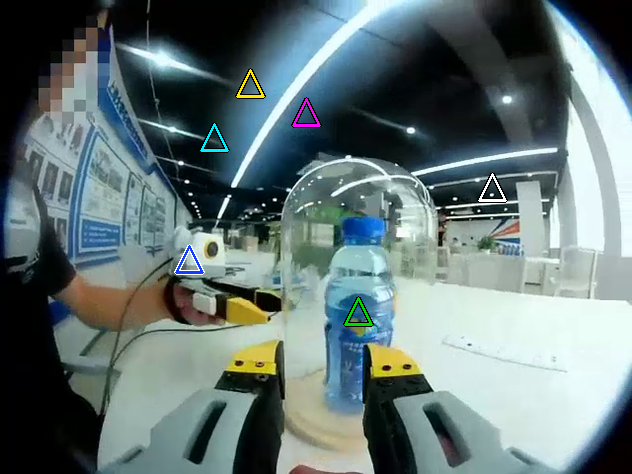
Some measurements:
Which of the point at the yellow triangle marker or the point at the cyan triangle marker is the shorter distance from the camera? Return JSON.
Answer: {"estimate": "point at the yellow triangle marker"}
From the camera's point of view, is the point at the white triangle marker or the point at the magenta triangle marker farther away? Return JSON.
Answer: {"estimate": "point at the white triangle marker"}
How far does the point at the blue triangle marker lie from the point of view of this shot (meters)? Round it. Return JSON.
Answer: {"estimate_m": 0.2}
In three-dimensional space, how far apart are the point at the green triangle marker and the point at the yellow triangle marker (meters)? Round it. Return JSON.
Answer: {"estimate_m": 2.8}
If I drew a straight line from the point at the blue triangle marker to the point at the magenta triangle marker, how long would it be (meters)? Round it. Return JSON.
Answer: {"estimate_m": 3.1}
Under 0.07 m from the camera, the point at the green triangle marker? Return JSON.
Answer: {"estimate": false}
